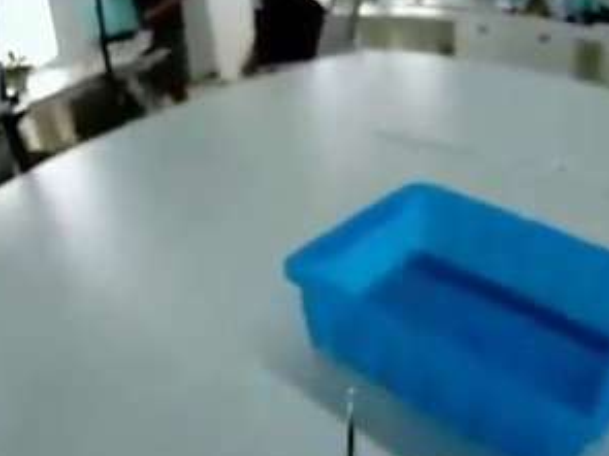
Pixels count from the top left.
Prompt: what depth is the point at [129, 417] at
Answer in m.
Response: Somewhere near 0.212 m.

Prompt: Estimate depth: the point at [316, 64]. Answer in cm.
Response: I'd estimate 96.7 cm.

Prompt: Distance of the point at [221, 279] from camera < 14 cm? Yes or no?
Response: No.

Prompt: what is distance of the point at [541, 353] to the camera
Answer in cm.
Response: About 21.0 cm.

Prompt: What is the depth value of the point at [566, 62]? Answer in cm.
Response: About 199.9 cm.

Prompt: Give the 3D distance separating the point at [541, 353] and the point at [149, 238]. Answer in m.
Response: They're about 0.324 m apart.

